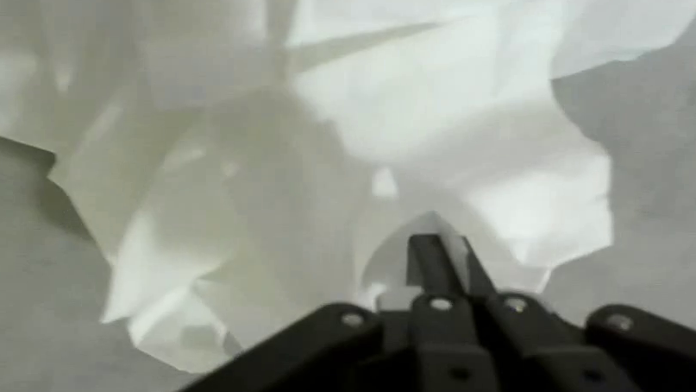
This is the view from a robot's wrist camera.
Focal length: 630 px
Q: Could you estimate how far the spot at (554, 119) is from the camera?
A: 23.9 cm
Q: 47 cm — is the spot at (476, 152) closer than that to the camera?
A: Yes
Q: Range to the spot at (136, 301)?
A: 23.9 cm
